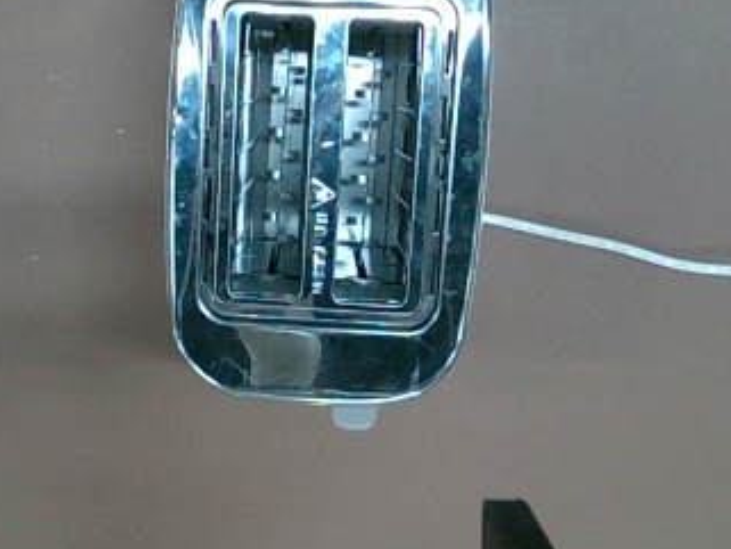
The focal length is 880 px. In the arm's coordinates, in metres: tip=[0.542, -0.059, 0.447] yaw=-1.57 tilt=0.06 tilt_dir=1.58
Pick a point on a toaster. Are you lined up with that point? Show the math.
Toaster: pixel (326, 201)
Spot straight below the gripper: (290, 239)
Gap right in the picture ≈ 0.019 m
Gap up in the picture ≈ 0.026 m
Picture right, in the arm's axes = (cos(yaw), sin(yaw)) = (cos(-1.57), sin(-1.57)) = (0.001, -1.000)
Picture up, in the arm's axes = (-sin(yaw), cos(yaw)) = (1.000, 0.001)
Move = gap right × picture right + gap up × picture up = 0.019 × (0.001, -1.000) + 0.026 × (1.000, 0.001) = (0.026, -0.019) m
New position = tip + move = (0.542, -0.059) + (0.026, -0.019) = (0.568, -0.078) m
Length of the move = √(0.026² + (-0.019)²) = 0.032 m
Lined up (within 0.02 m)? 0.032 ≥ 0.02, so no
